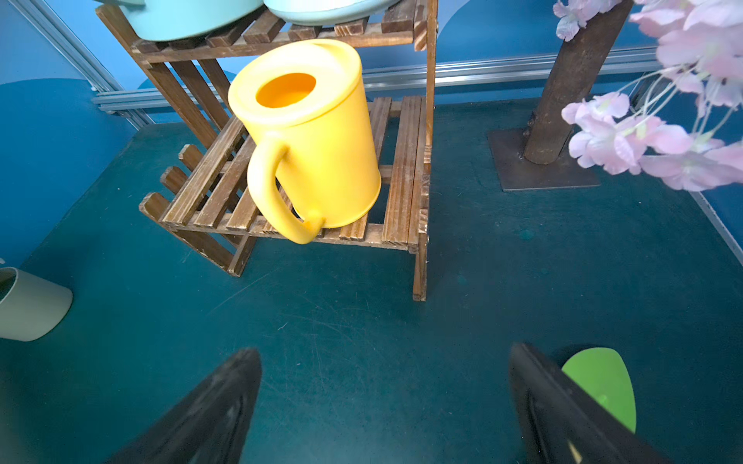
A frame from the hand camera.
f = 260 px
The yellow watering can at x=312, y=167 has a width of 89 mm.
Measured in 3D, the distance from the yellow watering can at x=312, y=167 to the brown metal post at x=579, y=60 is 348 mm.
